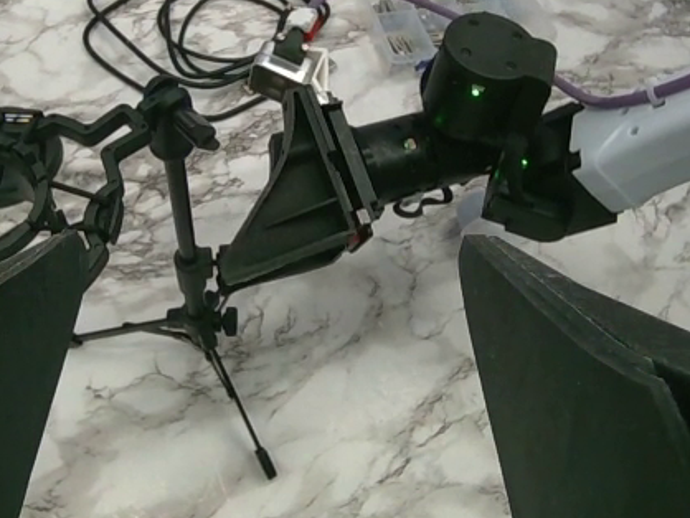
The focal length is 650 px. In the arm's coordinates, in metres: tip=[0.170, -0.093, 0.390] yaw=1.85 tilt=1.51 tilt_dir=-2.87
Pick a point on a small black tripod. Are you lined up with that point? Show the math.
Small black tripod: at (180, 129)
Where the gripper would land if lowered straight down: (256, 516)
Offset right in the image ≈ -0.040 m
Offset up in the image ≈ 0.102 m
Image right, in the arm's axes = (cos(yaw), sin(yaw)) = (cos(1.85), sin(1.85)) = (-0.276, 0.961)
Image up, in the arm's axes = (-sin(yaw), cos(yaw)) = (-0.961, -0.276)
Move = offset right × image right + offset up × image up = -0.040 × (-0.276, 0.961) + 0.102 × (-0.961, -0.276) = (-0.087, -0.067) m
Target = tip + move = (0.170, -0.093) + (-0.087, -0.067) = (0.083, -0.160) m
Length of the move = √((-0.087)² + (-0.067)²) = 0.110 m
Lined up (within 0.02 m)? 0.110 ≥ 0.02, so no
